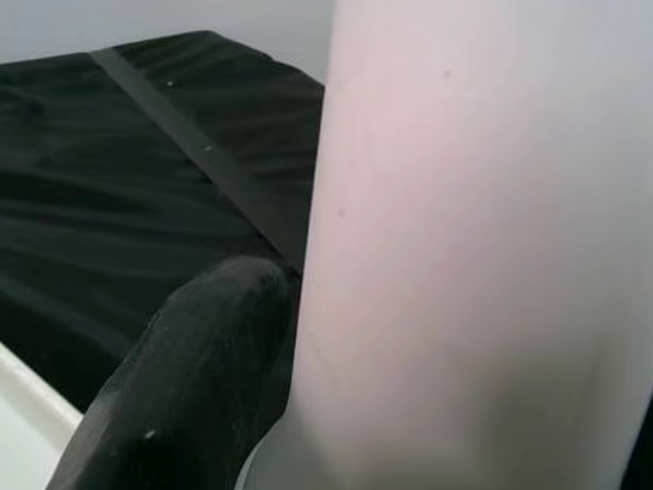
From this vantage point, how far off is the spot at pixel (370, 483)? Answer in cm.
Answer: 6.2 centimetres
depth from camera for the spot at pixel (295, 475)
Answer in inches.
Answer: 2.6 inches
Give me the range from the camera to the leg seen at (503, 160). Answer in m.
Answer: 0.051 metres
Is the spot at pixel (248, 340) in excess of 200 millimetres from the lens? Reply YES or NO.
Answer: NO
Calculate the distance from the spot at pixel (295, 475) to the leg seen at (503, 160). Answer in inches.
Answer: 1.7 inches
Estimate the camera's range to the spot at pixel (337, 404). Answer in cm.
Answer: 6.1 centimetres
